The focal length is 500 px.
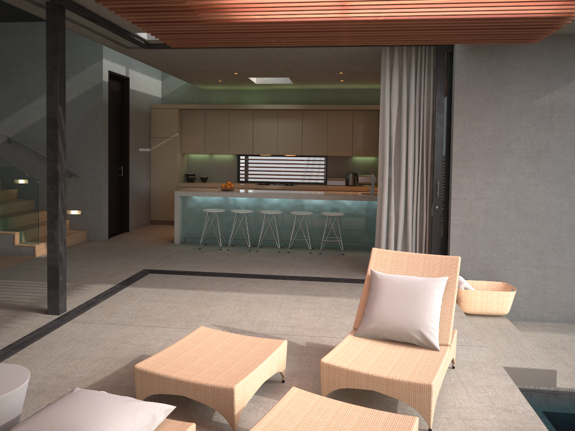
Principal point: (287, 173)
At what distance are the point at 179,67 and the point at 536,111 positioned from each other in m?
5.29

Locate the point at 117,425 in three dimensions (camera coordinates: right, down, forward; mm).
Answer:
(-738, 1089, 2150)

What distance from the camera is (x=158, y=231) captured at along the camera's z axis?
9736mm

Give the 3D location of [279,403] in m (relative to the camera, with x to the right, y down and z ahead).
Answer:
(-0.04, 1.20, 2.59)

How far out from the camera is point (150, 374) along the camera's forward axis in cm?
296

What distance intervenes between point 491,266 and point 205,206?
15.5ft

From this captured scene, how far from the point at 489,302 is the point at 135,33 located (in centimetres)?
502

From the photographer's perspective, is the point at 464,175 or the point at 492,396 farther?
the point at 464,175

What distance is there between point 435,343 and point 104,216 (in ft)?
22.2

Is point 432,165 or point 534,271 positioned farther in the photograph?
point 432,165

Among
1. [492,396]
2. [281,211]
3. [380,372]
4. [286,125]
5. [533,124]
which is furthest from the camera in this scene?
[286,125]

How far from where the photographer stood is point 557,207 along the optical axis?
563cm

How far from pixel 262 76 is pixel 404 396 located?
271 inches

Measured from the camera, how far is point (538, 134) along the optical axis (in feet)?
18.4

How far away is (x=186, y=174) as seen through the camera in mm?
10910

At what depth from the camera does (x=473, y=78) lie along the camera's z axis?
568cm

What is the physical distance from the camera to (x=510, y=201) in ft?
18.7

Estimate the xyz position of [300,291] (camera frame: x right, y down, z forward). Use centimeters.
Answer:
(15, 136, 573)

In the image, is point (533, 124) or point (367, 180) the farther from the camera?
point (367, 180)

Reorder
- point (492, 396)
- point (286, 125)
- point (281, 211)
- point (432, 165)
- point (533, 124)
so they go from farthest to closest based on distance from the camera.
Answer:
point (286, 125)
point (281, 211)
point (432, 165)
point (533, 124)
point (492, 396)

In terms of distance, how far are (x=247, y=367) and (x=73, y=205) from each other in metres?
6.65

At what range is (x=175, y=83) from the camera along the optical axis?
11091 millimetres

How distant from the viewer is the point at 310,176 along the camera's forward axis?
10.9 m
